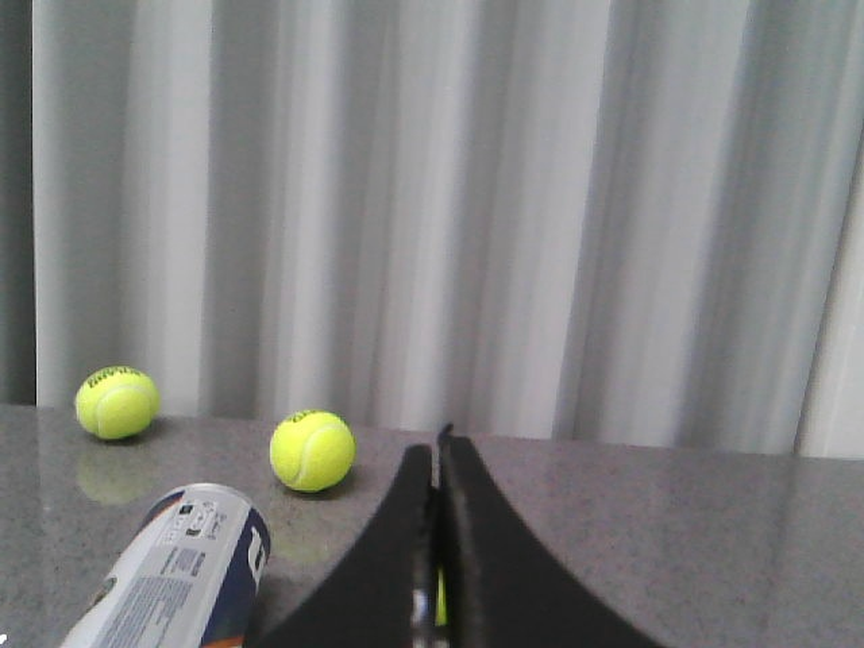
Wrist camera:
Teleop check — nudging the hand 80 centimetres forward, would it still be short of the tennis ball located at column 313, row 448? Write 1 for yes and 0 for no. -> 0
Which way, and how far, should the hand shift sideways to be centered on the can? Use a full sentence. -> Taken left-right from the claw, the can is located 11.7 centimetres left.
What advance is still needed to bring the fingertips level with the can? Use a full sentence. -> Along the gripper's pointing direction, the can lies ahead of the fingertips by 14.5 centimetres.
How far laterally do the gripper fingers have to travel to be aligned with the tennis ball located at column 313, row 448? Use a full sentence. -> The side offset from the fingertips to the tennis ball located at column 313, row 448 works out to 9.6 centimetres left.
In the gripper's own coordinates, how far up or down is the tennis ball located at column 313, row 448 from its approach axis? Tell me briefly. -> Move 21.9 centimetres down.
